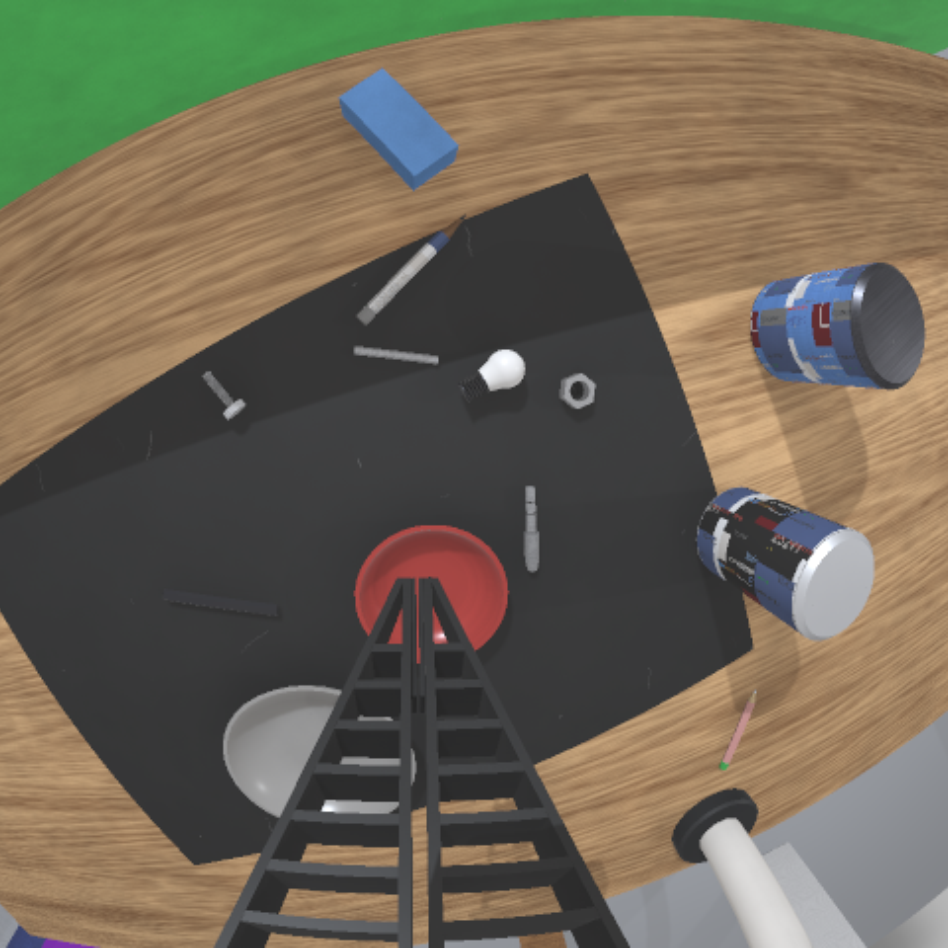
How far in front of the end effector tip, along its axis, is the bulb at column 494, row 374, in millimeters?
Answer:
It's 182 mm.
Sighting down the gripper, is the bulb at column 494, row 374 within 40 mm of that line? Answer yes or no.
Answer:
No
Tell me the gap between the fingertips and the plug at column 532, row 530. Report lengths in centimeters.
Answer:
20.6 cm from the fingertips.
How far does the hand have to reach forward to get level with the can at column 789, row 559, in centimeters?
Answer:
The can at column 789, row 559 is 7.0 cm ahead.
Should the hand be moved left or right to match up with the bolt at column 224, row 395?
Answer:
For the bolt at column 224, row 395, it's left.
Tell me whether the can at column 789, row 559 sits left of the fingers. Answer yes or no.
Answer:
No
